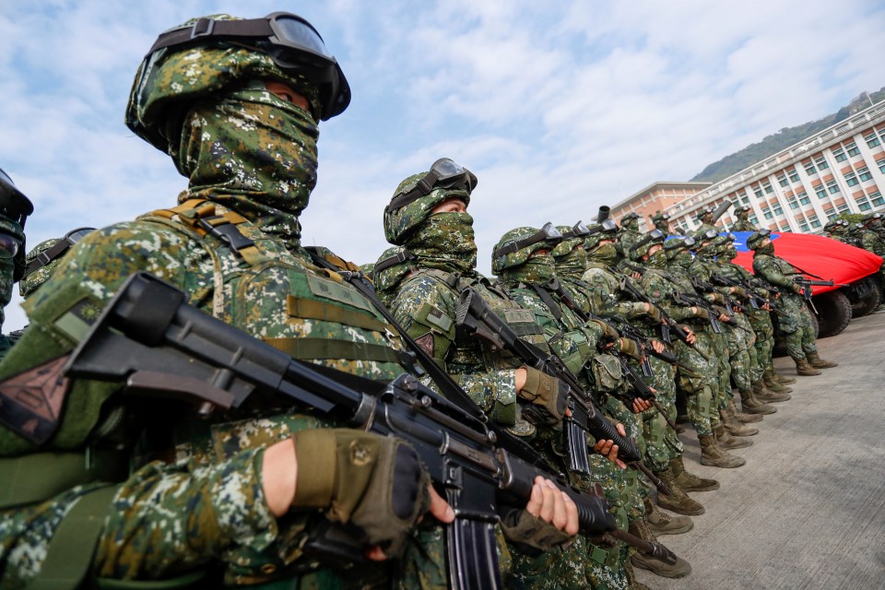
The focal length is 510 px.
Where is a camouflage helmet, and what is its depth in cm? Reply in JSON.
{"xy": [229, 67], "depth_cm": 79.8}
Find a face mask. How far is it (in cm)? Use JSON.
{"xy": [252, 158], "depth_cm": 81.1}
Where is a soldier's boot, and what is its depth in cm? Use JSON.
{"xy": [655, 561], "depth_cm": 155.2}
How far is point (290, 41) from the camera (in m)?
0.842
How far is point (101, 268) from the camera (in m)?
0.600
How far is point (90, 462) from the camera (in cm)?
58.8
